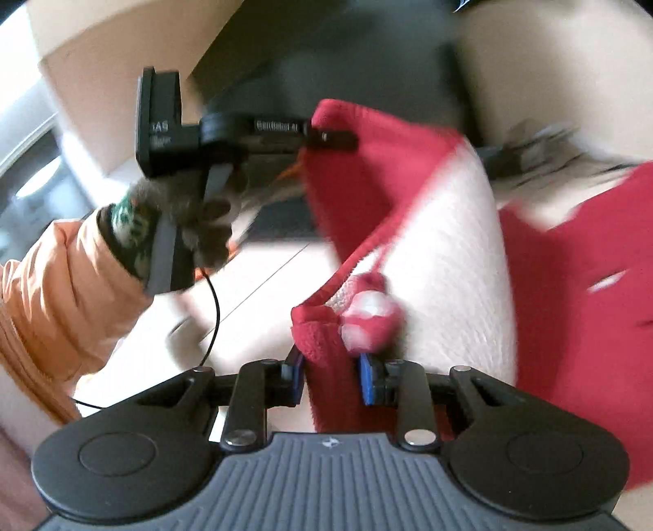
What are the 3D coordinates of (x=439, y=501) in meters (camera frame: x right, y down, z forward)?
(0.017, 0.036, 0.039)

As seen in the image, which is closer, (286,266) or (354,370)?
(354,370)

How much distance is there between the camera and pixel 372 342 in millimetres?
117

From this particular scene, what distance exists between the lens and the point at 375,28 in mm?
249

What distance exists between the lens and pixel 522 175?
0.36 metres

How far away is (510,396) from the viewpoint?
0.07 m

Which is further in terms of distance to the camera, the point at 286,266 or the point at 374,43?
the point at 286,266

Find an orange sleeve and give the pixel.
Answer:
[53, 294]

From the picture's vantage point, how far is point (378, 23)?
24.2 centimetres

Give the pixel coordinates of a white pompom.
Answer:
(369, 315)

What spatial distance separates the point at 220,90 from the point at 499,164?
0.55m

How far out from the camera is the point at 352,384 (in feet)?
0.37

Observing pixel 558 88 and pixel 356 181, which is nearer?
pixel 356 181

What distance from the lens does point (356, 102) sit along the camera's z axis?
0.34m

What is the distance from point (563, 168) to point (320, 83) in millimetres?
372

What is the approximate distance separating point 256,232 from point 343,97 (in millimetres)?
343

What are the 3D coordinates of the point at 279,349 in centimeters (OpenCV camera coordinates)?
(-6.2, 7.6, 33.4)

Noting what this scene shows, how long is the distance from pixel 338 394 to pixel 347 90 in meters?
0.37

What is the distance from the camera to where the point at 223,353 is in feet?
1.24
